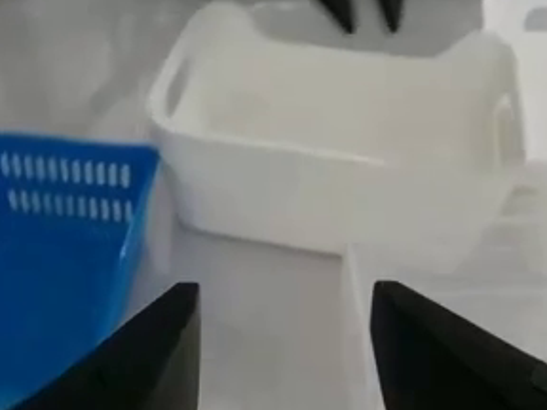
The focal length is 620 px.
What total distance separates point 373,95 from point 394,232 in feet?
0.483

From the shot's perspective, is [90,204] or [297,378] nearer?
[297,378]

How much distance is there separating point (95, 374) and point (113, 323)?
0.226m

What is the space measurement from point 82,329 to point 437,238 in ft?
0.612

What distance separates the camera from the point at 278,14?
55.2 cm

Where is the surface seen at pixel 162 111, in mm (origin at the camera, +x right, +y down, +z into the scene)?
(-62, -52, 341)

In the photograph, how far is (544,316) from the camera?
336mm

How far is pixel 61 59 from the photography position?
19.56 inches

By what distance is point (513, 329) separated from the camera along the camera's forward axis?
33.0 centimetres

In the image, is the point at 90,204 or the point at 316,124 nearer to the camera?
the point at 90,204

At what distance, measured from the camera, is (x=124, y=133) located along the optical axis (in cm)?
43.3

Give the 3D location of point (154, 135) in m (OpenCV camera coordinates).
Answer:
(-0.065, -0.037, 0.335)

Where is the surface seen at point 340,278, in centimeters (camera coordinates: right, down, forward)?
(3.7, 4.1, 35.1)

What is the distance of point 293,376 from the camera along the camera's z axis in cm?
30.8

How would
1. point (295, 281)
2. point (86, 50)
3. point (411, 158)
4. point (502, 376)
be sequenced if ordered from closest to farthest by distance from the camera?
1. point (502, 376)
2. point (295, 281)
3. point (411, 158)
4. point (86, 50)

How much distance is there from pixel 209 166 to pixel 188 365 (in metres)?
0.246

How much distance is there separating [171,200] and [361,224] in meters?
0.116

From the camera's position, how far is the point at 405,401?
9.1 cm

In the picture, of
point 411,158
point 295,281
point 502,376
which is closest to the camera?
point 502,376

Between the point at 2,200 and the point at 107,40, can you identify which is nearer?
the point at 2,200

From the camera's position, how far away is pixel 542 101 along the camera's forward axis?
1.547 feet

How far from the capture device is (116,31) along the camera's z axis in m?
0.529

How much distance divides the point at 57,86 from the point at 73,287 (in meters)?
0.199
